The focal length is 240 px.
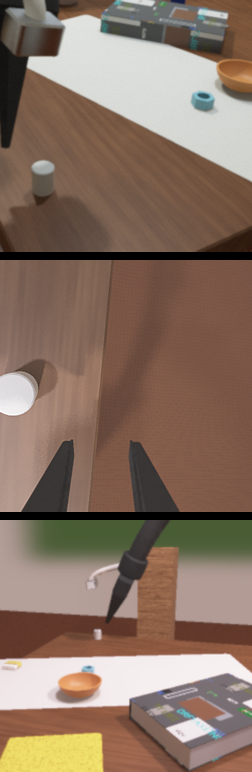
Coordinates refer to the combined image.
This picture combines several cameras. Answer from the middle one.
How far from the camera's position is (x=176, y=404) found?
3.977ft

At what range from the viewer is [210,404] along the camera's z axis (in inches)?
50.01

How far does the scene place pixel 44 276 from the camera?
12.9 centimetres

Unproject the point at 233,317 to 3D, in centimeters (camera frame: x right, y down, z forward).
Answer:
(52.2, -33.9, 126.0)

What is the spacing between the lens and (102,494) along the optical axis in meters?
1.140

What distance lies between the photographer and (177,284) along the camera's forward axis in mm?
1155

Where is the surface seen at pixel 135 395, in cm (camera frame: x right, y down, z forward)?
(4.0, 4.4, 114.3)

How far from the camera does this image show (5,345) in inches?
4.95

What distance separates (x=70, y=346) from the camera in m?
0.137

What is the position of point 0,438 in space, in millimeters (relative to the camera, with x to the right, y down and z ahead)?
(-71, 30, 129)

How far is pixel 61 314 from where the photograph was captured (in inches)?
5.25

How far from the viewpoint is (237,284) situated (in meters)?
1.251
